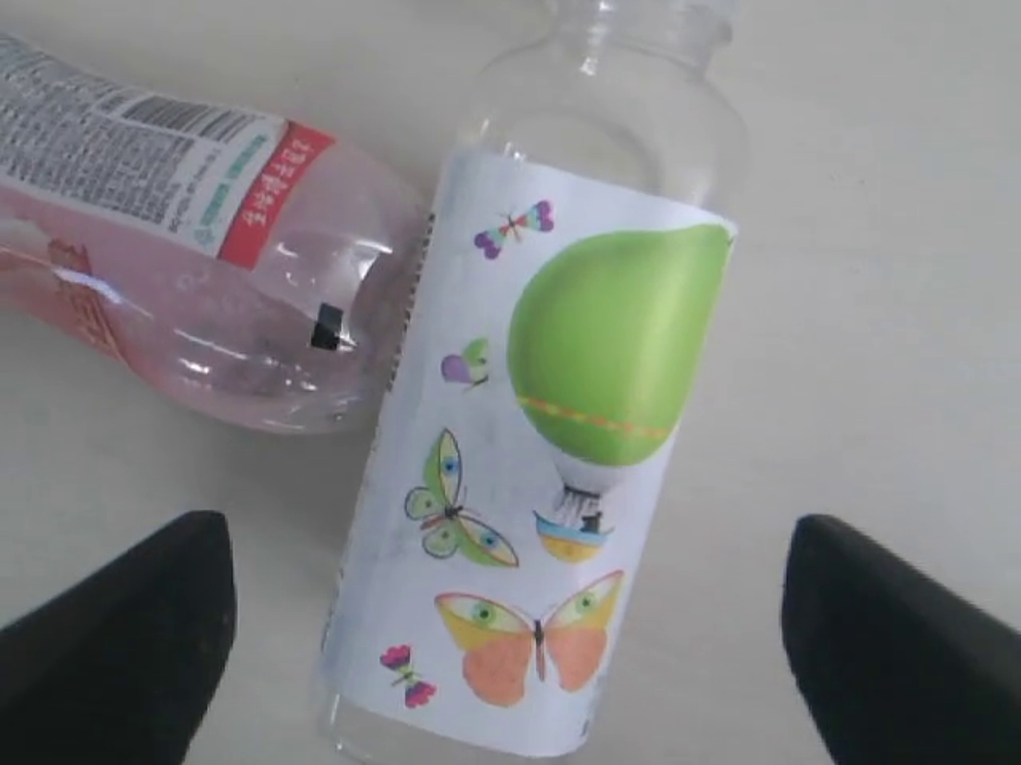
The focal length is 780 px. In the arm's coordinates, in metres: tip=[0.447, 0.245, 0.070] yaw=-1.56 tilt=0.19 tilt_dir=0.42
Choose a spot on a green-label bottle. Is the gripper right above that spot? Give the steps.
Green-label bottle: at (551, 462)
Where the gripper would land: (526, 499)
Offset right in the picture ≈ 0.004 m
Offset up in the picture ≈ 0.008 m
Picture right, in the arm's axes = (cos(yaw), sin(yaw)) = (cos(-1.56), sin(-1.56)) = (0.011, -1.000)
Picture up, in the arm's axes = (-sin(yaw), cos(yaw)) = (1.000, 0.011)
Move = offset right · picture right + offset up · picture up = 0.004 · (0.011, -1.000) + 0.008 · (1.000, 0.011) = (0.008, -0.004) m
Target = tip + move = (0.447, 0.245) + (0.008, -0.004) = (0.455, 0.241) m
Length of the move = √(0.008² + (-0.004)²) = 0.009 m
Lined up (within 0.02 m)? 0.009 < 0.02, so yes
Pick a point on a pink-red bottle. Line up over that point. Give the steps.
Pink-red bottle: at (192, 273)
Where the gripper would land: (526, 499)
Offset right in the picture ≈ -0.067 m
Offset up in the picture ≈ 0.041 m
Picture right, in the arm's axes = (cos(yaw), sin(yaw)) = (cos(-1.56), sin(-1.56)) = (0.011, -1.000)
Picture up, in the arm's axes = (-sin(yaw), cos(yaw)) = (1.000, 0.011)
Move = offset right · picture right + offset up · picture up = -0.067 · (0.011, -1.000) + 0.041 · (1.000, 0.011) = (0.040, 0.067) m
Target = tip + move = (0.447, 0.245) + (0.040, 0.067) = (0.487, 0.312) m
Length of the move = √(0.040² + 0.067²) = 0.078 m
Lined up before moving (within 0.02 m)? 0.078 ≥ 0.02, so no
